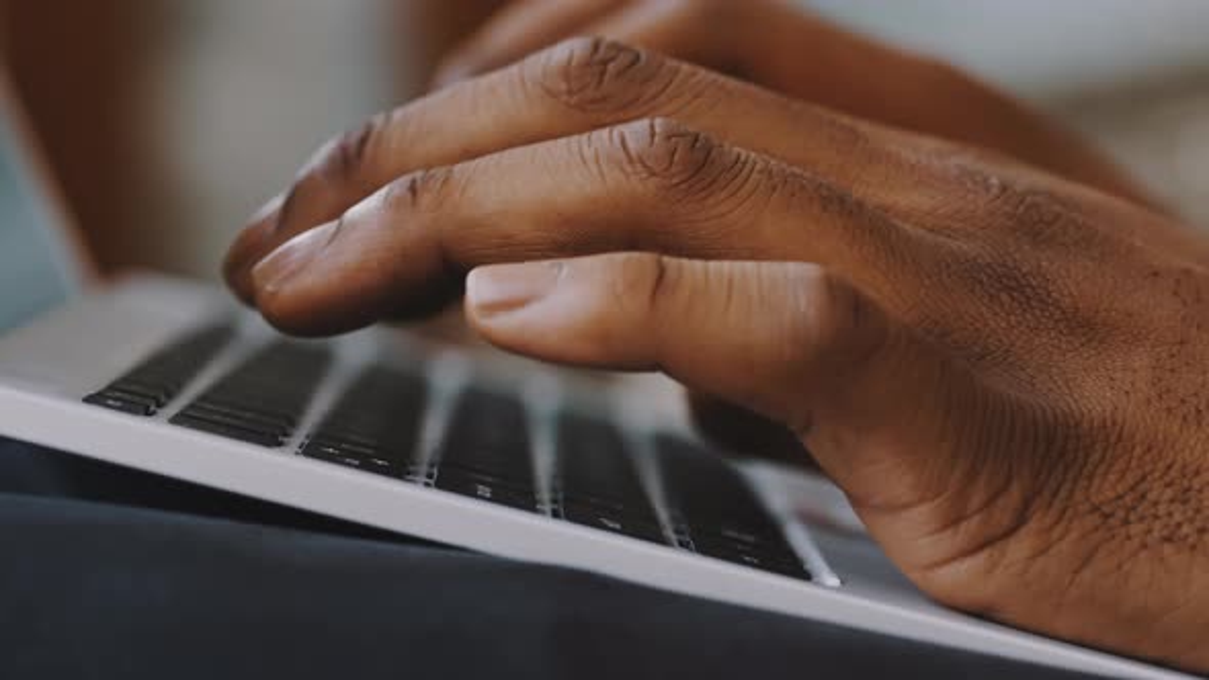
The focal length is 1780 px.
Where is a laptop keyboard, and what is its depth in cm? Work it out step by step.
Position in the image: (466, 449)
Edges: (134, 369), (804, 566)
Span in pixels = sqrt((804 - 134)^2 + (566 - 369)^2) = 698 px
True span ≈ 10.5 cm
Depth = focal length * true span / span in pixels = 1780 * 10.5 / 698 = 26.8 cm
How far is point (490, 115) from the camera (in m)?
0.257
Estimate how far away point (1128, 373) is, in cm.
24.1
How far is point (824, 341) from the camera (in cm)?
21.1
